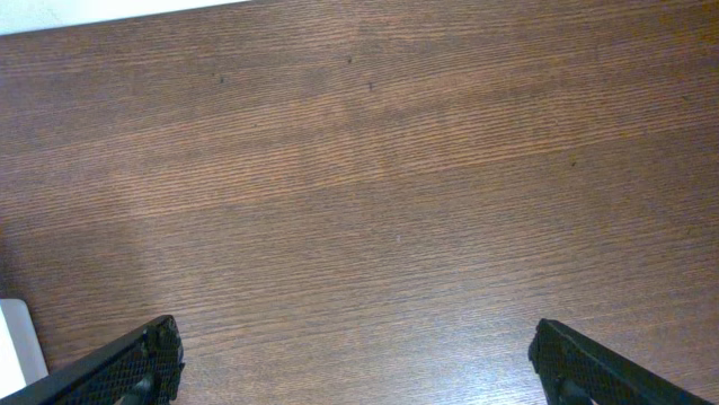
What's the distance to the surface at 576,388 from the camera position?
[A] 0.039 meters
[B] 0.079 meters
B
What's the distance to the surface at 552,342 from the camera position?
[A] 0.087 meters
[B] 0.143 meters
A
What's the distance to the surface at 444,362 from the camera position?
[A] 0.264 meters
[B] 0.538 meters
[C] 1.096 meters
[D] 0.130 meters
A
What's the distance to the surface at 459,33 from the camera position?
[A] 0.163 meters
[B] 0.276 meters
B
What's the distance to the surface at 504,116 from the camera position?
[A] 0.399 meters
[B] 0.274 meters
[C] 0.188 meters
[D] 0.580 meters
B
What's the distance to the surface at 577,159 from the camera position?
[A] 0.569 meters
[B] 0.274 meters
B
